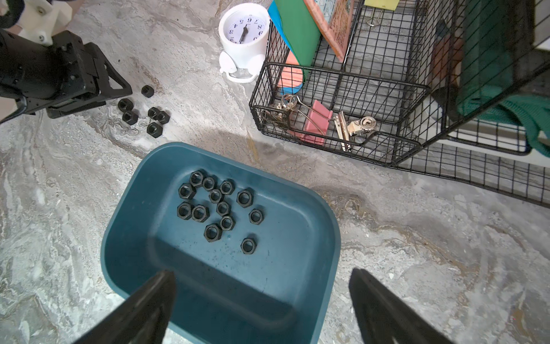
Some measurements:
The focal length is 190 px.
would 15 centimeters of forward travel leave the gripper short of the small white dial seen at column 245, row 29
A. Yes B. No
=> A.
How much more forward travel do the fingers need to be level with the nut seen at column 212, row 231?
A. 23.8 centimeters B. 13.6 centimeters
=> B.
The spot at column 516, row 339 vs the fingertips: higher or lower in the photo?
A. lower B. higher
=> A.
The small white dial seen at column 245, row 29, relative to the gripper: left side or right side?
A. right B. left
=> B.
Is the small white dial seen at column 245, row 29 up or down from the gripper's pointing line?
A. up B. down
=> A.
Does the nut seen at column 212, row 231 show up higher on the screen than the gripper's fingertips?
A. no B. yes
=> B.
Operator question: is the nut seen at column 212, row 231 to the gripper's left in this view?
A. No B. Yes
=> B.
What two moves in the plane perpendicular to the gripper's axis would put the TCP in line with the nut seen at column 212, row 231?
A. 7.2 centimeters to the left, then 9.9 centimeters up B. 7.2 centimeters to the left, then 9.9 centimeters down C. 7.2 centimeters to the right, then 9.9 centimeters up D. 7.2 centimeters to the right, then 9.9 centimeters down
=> B.
